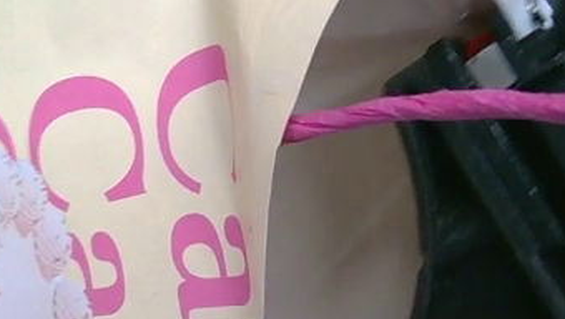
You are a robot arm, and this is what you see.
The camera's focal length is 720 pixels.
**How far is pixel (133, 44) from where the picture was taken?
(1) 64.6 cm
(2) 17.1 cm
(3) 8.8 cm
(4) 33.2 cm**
2

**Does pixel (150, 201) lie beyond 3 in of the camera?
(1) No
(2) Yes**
2

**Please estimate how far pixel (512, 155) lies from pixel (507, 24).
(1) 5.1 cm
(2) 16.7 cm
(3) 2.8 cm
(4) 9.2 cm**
3

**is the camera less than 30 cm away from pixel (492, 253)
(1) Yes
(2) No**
1

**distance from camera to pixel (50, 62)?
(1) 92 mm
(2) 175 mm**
2

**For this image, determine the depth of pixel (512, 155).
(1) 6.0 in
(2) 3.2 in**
1

